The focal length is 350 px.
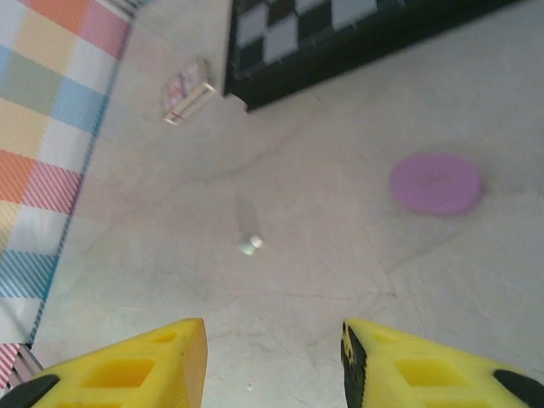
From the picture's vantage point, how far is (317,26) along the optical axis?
1.068ft

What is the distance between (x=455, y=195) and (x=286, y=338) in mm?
183

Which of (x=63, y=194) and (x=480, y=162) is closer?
(x=480, y=162)

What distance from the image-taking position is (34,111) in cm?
65.4

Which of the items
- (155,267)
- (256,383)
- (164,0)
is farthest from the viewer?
(164,0)

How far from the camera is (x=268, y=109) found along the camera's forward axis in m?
0.40

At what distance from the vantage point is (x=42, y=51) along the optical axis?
0.66m

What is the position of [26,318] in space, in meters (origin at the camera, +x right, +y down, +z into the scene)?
(-0.478, 0.223, 0.676)

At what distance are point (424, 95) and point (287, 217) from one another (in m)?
0.16

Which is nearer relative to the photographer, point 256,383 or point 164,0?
point 256,383

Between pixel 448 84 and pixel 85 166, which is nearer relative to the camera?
pixel 448 84

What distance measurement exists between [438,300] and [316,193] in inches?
5.36

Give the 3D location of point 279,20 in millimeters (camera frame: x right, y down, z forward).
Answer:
(7, -190, 363)

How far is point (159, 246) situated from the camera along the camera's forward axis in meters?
0.47

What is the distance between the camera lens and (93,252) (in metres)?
0.58

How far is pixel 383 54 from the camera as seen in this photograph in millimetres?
318

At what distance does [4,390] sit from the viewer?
0.66 meters

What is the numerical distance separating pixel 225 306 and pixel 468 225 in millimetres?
240

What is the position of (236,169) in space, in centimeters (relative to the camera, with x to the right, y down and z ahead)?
(-4.1, -4.0, 40.8)

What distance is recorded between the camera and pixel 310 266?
1.035 feet

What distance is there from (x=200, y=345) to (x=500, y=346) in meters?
0.21

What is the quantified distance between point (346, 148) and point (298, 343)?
178 millimetres

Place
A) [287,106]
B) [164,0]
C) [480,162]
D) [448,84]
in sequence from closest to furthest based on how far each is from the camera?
[480,162]
[448,84]
[287,106]
[164,0]
